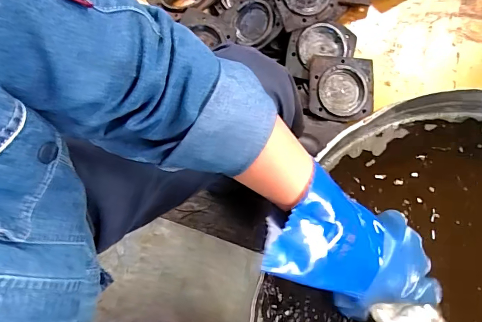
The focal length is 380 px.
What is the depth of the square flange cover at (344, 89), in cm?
84.3
